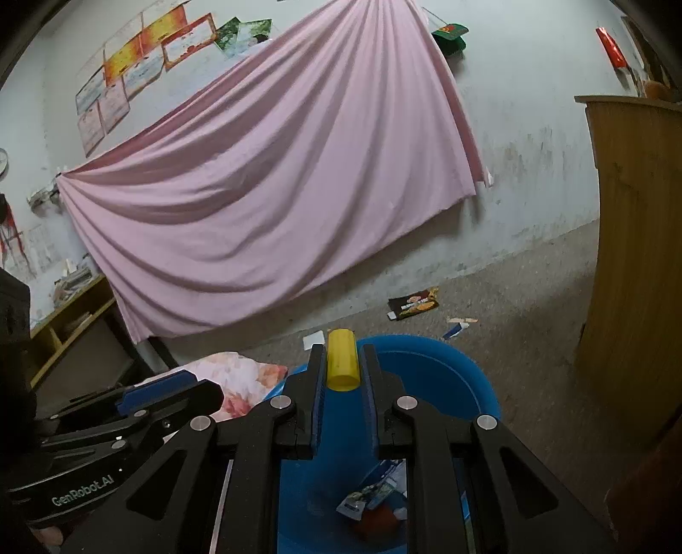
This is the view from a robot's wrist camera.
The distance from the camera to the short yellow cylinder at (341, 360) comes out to 115 millimetres.
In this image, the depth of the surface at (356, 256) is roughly 997 millimetres.
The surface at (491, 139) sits 872 millimetres from the camera.
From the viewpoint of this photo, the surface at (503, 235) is 1065 millimetres away.
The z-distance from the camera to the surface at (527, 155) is 889 millimetres.
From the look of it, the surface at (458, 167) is 842 millimetres from the camera.
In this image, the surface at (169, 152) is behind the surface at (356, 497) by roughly 477 millimetres.
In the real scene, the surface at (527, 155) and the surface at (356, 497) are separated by 1410 millimetres, point to point.
